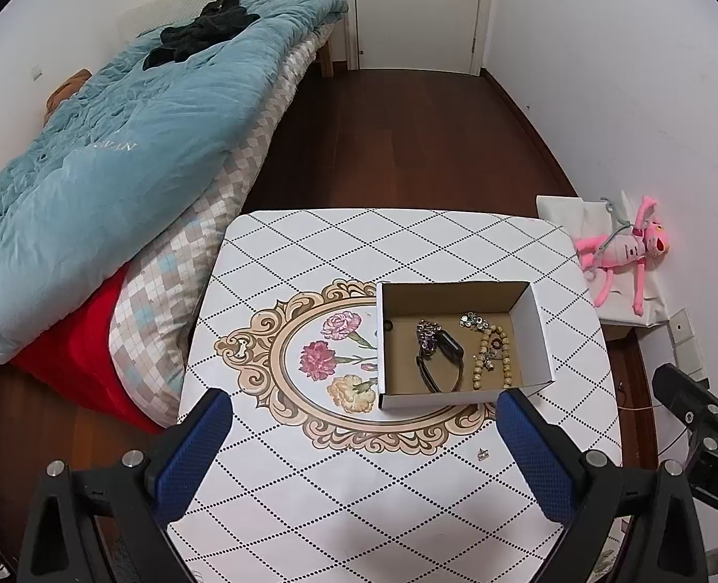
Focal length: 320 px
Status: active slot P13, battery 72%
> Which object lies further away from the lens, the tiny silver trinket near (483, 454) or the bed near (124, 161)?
The bed
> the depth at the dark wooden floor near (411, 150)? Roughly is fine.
1.27 metres
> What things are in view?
A bed with a blue duvet, a table with a patterned cloth, an open box of jewelry, a pink plush toy, a door and dark gripper fingers are in view.
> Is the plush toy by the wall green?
No, the plush toy by the wall is pink.
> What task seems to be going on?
The robot seems to be putting small jewelry items into a box, or taking them out.
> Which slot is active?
The active slot is P13.
